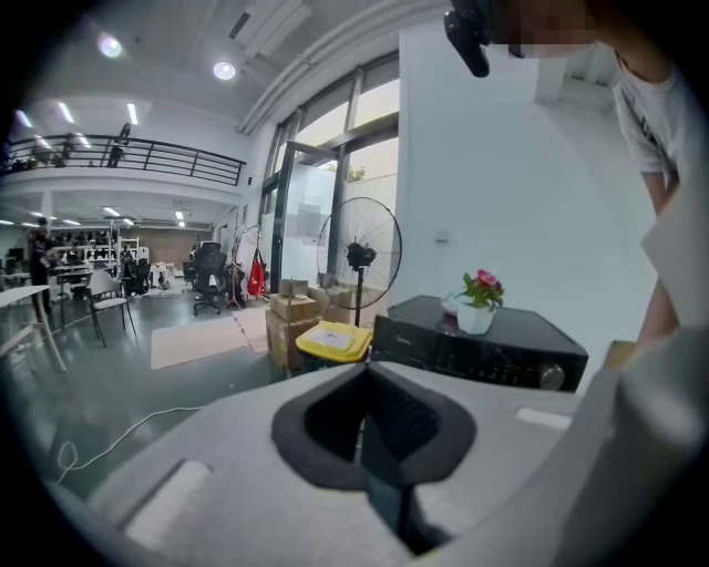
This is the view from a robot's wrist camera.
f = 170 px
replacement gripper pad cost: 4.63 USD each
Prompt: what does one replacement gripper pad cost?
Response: 4.63 USD

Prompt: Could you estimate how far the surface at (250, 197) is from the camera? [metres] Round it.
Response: Estimated at 3.1 m.

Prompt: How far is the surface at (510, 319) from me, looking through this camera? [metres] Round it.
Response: That's 0.5 m.

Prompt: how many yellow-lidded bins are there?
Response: just one

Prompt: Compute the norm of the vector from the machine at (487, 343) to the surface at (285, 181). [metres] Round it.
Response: My estimate is 2.2 m.

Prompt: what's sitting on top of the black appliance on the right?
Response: a potted plant with pink-red flowers

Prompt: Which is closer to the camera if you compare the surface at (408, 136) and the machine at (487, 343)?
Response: That would be the machine at (487, 343).

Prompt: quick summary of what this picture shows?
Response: A fisheye view of a large open workspace with a mezzanine, a standing fan, cardboard boxes, a yellow-lidded bin and a black appliance, with a dark gripper in the foreground and a person partly visible at the right.

